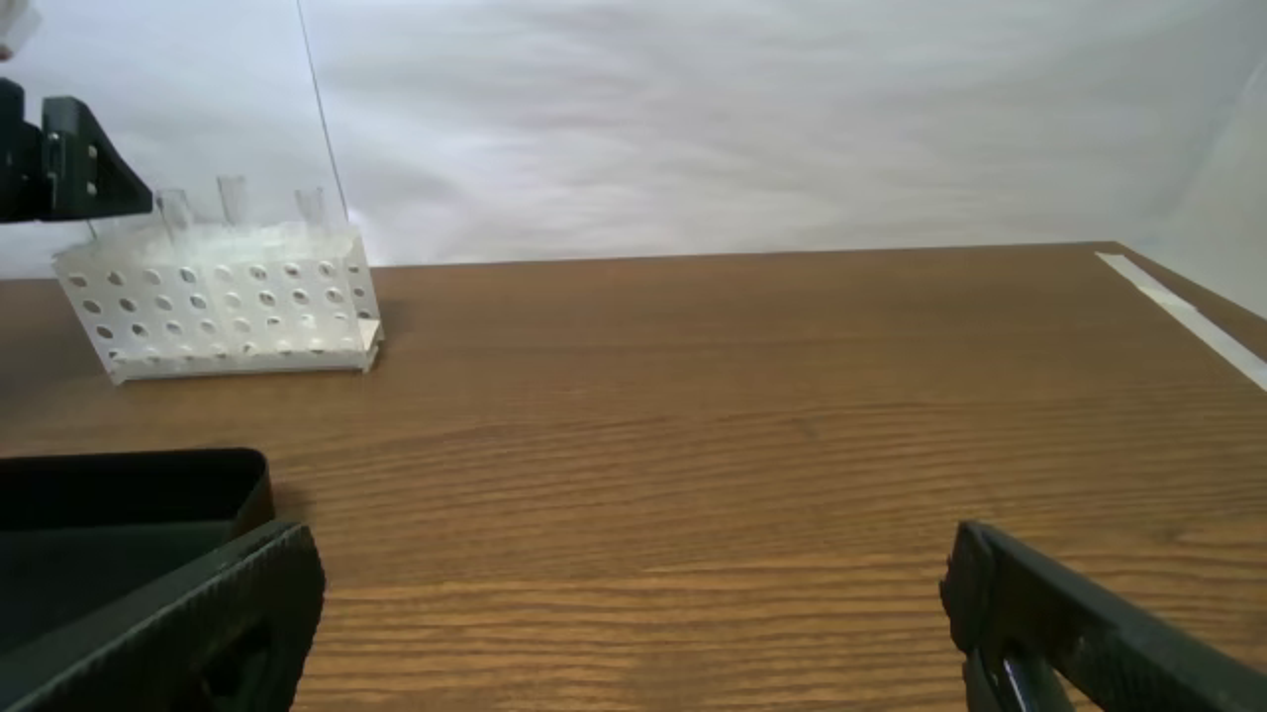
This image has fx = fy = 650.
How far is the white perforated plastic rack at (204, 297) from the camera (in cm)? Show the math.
Real size ≈ 18.6 cm
Opposite edges: (65, 286), (369, 269)
Size in the image = √((369 − 65)² + (286 − 269)²) = 304 px
Distance from the camera = focal length × real size ÷ size in the image = 650 × 18.6 ÷ 304 = 39.8 cm
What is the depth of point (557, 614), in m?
0.29
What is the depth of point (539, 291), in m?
0.57
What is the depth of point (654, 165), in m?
0.58
